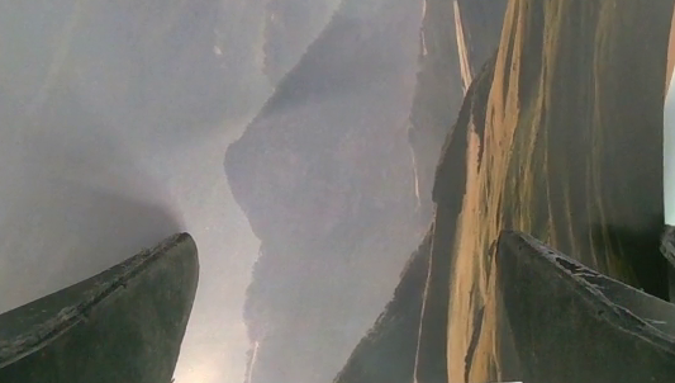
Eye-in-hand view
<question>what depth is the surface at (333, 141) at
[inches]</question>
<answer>I'd say 7.1 in.</answer>
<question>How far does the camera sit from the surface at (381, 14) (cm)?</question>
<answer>Somewhere near 18.2 cm.</answer>
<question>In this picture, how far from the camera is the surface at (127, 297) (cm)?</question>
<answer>That's 11.2 cm.</answer>
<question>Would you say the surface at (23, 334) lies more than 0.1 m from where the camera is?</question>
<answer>Nope</answer>
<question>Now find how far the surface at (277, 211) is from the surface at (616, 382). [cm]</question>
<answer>Best guess: 10.9 cm.</answer>
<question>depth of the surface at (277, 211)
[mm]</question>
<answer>170 mm, roughly.</answer>
